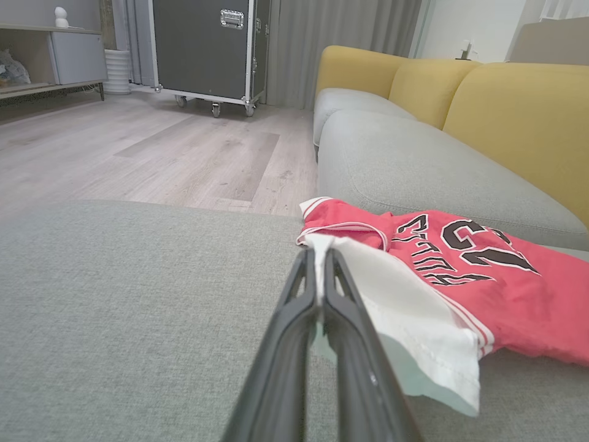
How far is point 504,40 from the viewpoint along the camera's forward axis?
5.011ft

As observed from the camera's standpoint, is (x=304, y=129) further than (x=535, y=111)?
Yes

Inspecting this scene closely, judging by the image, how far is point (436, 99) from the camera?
5.086 feet

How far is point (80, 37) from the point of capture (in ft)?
6.977

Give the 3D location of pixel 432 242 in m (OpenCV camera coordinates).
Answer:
(0.152, 0.024, 0.320)

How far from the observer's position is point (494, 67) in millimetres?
1204

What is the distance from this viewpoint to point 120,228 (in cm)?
32.2

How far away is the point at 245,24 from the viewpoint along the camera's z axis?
2.164 metres

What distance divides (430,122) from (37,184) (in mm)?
1794

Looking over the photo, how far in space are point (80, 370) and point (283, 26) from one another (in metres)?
3.606

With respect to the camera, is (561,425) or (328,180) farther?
(328,180)

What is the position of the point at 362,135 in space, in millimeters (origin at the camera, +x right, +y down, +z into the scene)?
(219, -275, 958)

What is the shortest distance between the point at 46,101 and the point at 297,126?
6.139ft

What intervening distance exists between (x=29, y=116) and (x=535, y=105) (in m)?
2.604

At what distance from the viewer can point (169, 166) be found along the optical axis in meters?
1.474

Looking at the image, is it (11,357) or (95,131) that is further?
(95,131)

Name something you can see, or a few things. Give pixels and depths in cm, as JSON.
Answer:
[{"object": "garment", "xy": [478, 294], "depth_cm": 21.9}]

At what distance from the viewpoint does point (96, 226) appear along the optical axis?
0.325m
